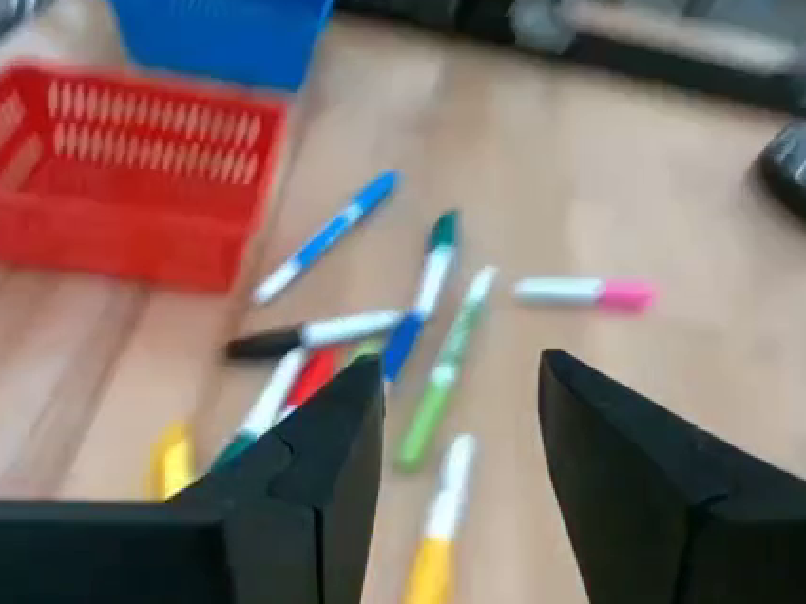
Input: Of the blue marker near column 375, row 192 and the green-and-white marker near column 441, row 380, which do my fingertips lie closer to?
a) the green-and-white marker b) the blue marker
Output: a
Input: What's the depth of the blue-capped marker near column 441, row 242 in this frame?
a) 363 millimeters b) 674 millimeters c) 1250 millimeters d) 195 millimeters
Output: a
Input: Is the blue-capped marker near column 441, row 242 within 30 millimeters of the gripper's line of approach?
a) No b) Yes
Output: a
